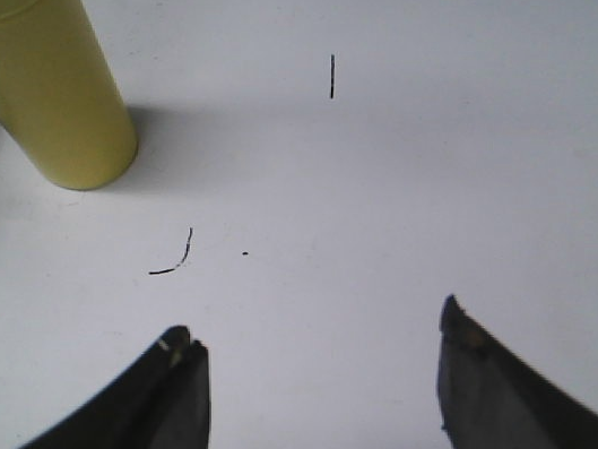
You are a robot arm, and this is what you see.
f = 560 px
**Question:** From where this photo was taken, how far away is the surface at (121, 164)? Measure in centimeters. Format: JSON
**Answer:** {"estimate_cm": 34.8}

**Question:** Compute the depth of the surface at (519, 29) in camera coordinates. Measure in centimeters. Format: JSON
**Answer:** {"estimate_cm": 42.2}

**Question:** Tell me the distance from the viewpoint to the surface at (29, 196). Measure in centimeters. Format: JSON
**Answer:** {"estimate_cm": 34.8}

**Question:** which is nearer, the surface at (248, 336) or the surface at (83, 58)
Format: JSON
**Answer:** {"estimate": "surface at (83, 58)"}

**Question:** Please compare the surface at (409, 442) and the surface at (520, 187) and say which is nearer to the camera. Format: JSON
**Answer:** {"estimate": "surface at (409, 442)"}

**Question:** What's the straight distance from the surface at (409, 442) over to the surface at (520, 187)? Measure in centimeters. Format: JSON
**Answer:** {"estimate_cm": 17.8}

